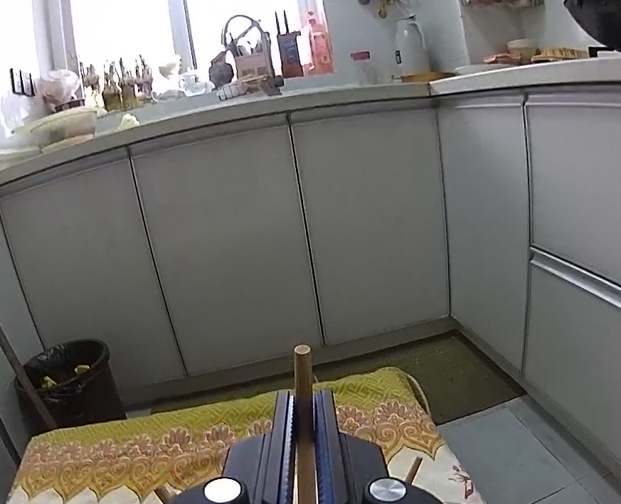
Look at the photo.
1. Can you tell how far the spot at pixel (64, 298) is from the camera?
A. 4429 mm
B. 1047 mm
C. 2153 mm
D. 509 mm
B
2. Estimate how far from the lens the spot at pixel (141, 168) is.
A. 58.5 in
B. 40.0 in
B
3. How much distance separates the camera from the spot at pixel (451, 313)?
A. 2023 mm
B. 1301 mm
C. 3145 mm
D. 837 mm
B
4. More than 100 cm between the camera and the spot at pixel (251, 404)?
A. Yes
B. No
B
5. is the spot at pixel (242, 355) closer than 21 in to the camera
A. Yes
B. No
B
